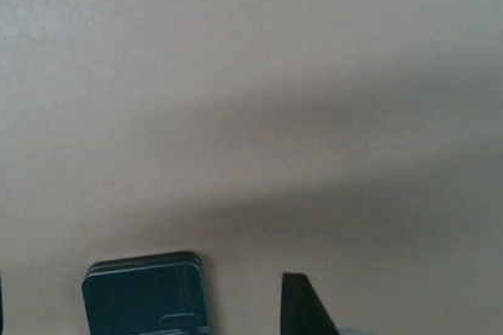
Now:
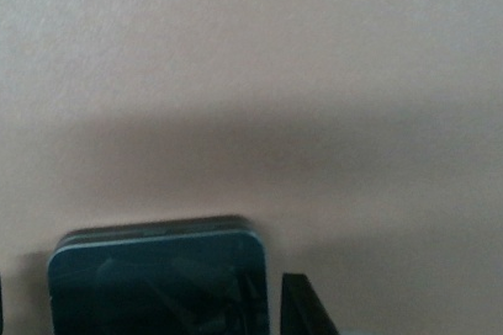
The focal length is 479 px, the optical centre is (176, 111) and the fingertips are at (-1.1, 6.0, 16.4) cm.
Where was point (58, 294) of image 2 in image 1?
[90, 300]
